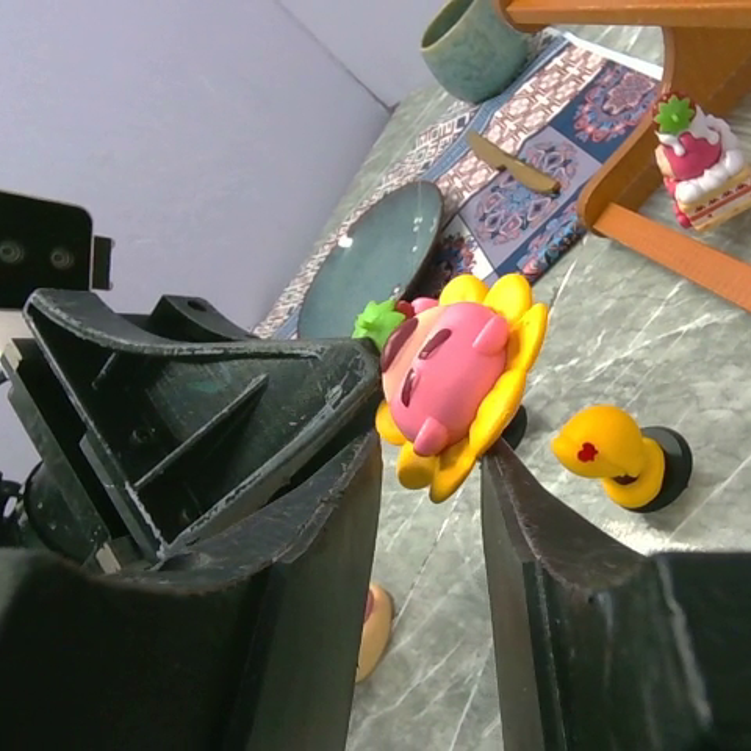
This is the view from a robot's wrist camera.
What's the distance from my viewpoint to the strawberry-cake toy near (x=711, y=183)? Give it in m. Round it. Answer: 0.31m
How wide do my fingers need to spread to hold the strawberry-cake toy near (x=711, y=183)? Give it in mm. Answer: 40mm
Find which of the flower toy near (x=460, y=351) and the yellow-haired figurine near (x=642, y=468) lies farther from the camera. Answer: The yellow-haired figurine
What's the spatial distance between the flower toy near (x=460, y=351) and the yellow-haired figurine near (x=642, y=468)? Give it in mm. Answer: 179mm
